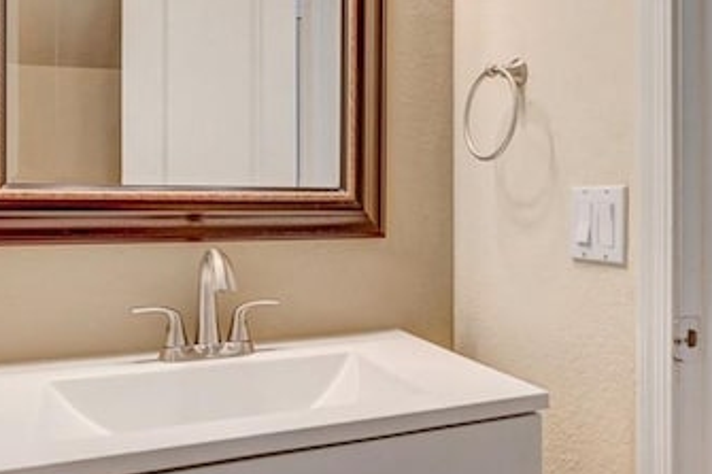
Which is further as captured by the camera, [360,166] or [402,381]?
[360,166]

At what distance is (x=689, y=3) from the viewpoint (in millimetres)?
979

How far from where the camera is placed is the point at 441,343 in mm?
1570

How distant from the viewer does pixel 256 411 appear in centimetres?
126

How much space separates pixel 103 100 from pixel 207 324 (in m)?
0.44

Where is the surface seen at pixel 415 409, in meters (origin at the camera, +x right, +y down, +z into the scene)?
(0.08, 0.23, 0.97)

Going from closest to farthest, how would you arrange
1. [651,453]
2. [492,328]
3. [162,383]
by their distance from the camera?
1. [651,453]
2. [162,383]
3. [492,328]

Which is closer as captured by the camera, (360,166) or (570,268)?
(570,268)

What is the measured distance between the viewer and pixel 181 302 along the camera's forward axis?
1.36 m

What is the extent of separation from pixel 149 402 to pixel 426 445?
489 mm

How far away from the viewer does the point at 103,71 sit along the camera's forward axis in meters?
1.30

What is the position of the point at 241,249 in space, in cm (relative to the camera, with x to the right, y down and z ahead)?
(-22, 2, 140)

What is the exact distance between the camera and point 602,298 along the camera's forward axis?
1.12 metres

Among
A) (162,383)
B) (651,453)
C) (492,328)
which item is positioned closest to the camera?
(651,453)

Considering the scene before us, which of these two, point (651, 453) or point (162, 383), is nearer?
point (651, 453)

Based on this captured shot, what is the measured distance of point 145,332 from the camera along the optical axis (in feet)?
4.42

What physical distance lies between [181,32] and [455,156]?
610 mm

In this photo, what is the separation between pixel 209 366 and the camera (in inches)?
49.3

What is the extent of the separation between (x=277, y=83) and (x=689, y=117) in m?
0.76

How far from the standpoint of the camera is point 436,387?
3.53ft

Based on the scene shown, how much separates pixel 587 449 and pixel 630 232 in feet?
1.22

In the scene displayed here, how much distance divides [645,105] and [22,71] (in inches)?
39.7

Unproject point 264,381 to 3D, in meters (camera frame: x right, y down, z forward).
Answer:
(-0.16, 0.25, 1.27)
